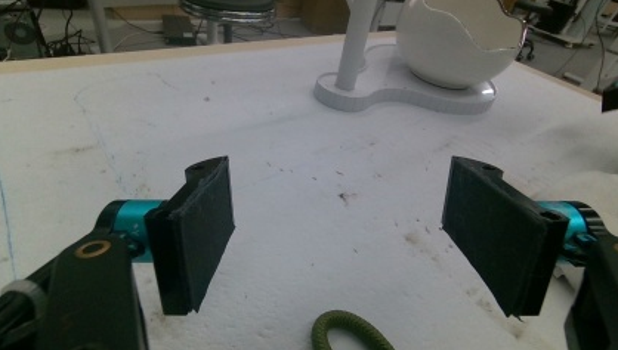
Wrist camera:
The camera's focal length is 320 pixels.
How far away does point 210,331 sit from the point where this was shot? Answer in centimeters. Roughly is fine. 14 cm.
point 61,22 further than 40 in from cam Yes.
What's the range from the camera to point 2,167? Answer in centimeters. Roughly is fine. 19 cm.
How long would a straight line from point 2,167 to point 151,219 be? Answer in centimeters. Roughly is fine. 19 cm.
